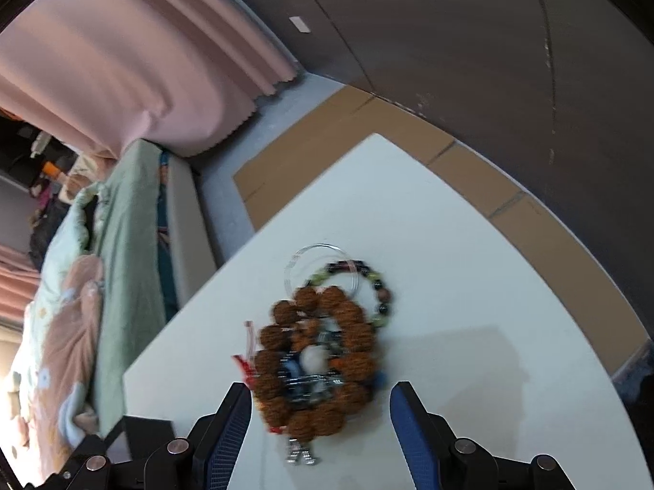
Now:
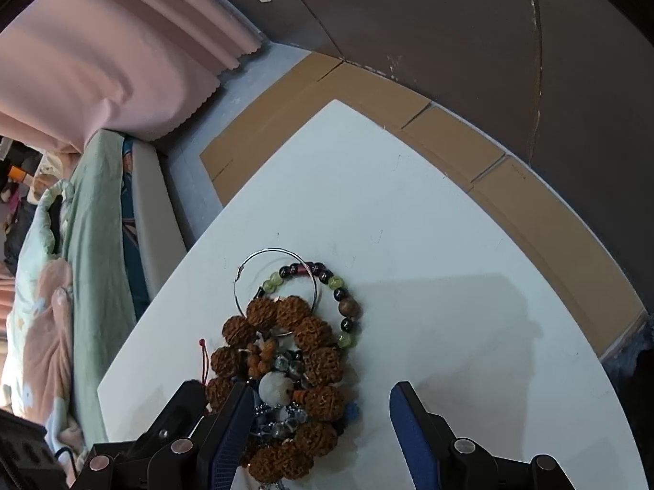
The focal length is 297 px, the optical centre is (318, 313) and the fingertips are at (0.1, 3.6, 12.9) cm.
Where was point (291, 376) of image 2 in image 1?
[331, 348]
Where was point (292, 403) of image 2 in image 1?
[329, 370]
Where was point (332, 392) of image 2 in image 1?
[367, 357]
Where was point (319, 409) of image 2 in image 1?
[355, 368]
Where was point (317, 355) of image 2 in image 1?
[353, 328]
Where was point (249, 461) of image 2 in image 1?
[285, 422]
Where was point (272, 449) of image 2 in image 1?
[308, 410]
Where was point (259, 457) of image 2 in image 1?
[296, 417]
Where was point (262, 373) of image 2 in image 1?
[304, 346]
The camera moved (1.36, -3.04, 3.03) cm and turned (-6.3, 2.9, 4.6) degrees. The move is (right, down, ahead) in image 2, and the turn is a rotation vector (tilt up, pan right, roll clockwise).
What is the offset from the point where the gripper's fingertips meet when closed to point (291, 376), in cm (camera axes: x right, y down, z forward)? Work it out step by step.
Same point in image 1: (331, 348)
Lens distortion: small
With the camera's turn undone = (331, 348) rotated by (6.3, -2.9, -4.6) degrees = (317, 315)
Shift in y = 315 - 376 = -61 px
Pixels from centre = 315 - 313 = 2 px
Depth = (focal length * move down - pixels from centre * move ahead) / shift = (297 * (-3.04) - 2 * 3.03) / (-61) = (-902.88 - 6.06) / (-61) = -908.94 / (-61) = 14.9 cm
Right of the camera = (x - centre x) * depth / focal length = (291 - 318) * 14.9 / 297 = -1.4 cm
Down from the camera = (y - centre y) * depth / focal length = (376 - 313) * 14.9 / 297 = 3.2 cm
Offset = (right, down, depth) - fingertips = (-1.4, 3.2, 14.9) - (0.1, 3.6, 12.9) = (-1.5, -0.4, 2.0) cm
Is that point where the fingertips would close? no
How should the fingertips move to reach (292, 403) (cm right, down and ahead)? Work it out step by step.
Same point in image 1: (329, 370)
Lens distortion: small
With the camera's turn undone = (329, 370) rotated by (6.3, -2.9, -4.6) degrees = (317, 336)
Shift in y = 336 - 403 = -67 px
Pixels from centre = 336 - 313 = 23 px
Depth = (focal length * move down - pixels from centre * move ahead) / shift = (297 * (-3.04) - 23 * 3.03) / (-67) = (-902.88 - 69.69) / (-67) = -972.57 / (-67) = 14.5 cm
Right of the camera = (x - centre x) * depth / focal length = (292 - 318) * 14.5 / 297 = -1.3 cm
Down from the camera = (y - centre y) * depth / focal length = (403 - 313) * 14.5 / 297 = 4.4 cm
Offset = (right, down, depth) - fingertips = (-1.3, 4.4, 14.5) - (0.1, 3.6, 12.9) = (-1.4, 0.8, 1.6) cm
Is that point where the fingertips would close? maybe
